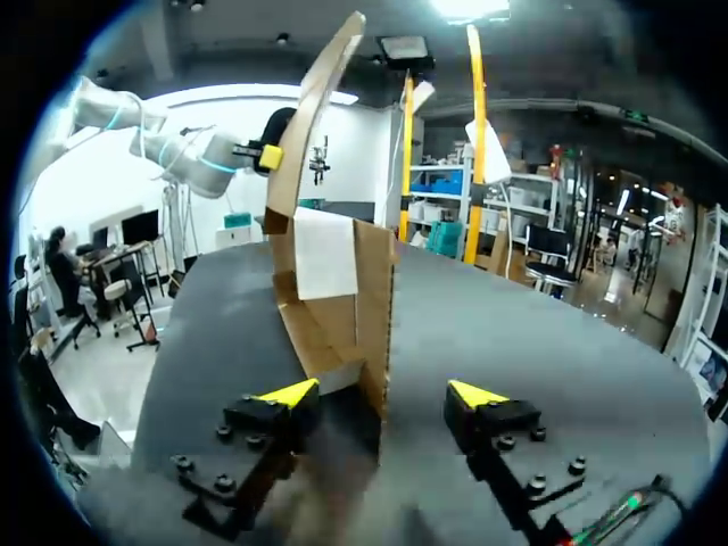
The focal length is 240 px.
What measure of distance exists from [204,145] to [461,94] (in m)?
3.659

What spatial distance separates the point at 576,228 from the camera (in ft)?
5.624

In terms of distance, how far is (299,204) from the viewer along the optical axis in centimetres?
220.0

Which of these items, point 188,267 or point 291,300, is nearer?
point 291,300

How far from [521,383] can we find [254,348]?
0.289m

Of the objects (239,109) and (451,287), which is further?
(239,109)

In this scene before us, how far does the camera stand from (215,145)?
350 millimetres

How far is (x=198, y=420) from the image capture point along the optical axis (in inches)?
5.13

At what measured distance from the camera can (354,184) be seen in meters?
3.418

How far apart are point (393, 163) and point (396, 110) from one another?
953 mm

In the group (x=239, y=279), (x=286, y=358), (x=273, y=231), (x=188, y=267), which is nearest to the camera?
(x=286, y=358)

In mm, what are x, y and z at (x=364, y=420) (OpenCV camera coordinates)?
(-12, 99, 165)

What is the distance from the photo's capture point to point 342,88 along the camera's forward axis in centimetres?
258.6

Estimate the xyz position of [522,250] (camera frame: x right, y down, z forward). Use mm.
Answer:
(1574, -457, 2285)

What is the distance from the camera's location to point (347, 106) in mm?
2836

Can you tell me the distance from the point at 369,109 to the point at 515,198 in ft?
8.789

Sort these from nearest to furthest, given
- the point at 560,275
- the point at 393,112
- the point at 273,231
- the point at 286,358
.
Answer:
the point at 286,358 < the point at 273,231 < the point at 560,275 < the point at 393,112

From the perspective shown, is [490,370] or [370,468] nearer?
[370,468]

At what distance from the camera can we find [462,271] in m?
0.581

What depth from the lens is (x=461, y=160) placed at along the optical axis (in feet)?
8.853

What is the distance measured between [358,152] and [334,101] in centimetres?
94.3

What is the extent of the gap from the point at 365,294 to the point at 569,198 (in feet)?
9.834

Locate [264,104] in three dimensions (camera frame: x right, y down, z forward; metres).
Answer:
(-1.563, -2.529, 2.169)
